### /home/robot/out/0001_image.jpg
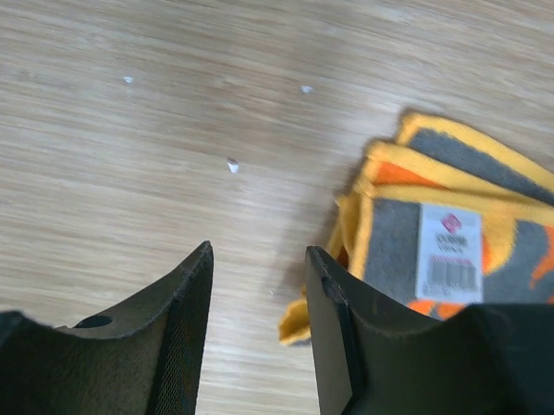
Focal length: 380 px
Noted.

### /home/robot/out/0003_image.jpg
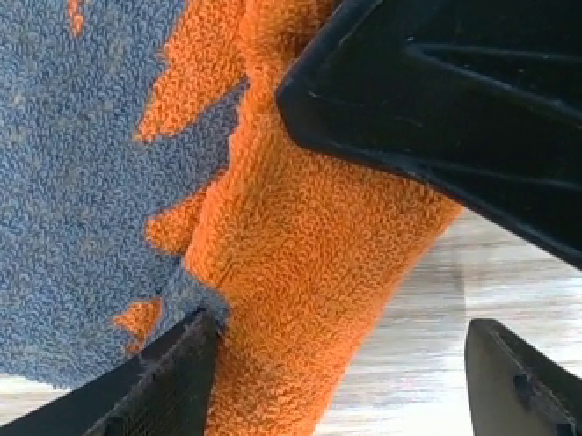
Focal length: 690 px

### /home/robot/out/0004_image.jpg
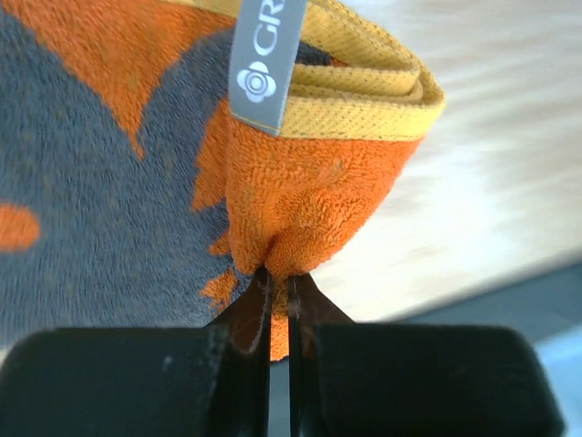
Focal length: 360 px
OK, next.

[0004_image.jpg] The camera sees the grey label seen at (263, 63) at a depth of 83 mm.
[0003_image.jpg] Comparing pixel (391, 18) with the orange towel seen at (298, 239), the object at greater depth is the orange towel seen at (298, 239).
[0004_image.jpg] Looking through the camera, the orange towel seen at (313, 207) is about 114 mm away.
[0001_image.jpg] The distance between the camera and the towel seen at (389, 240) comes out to 189 mm.
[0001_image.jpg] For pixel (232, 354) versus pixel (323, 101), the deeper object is pixel (232, 354).
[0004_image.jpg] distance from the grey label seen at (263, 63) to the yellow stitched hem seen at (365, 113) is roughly 32 mm
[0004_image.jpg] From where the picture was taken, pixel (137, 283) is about 146 mm away.
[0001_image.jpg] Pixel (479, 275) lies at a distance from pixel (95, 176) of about 199 mm.
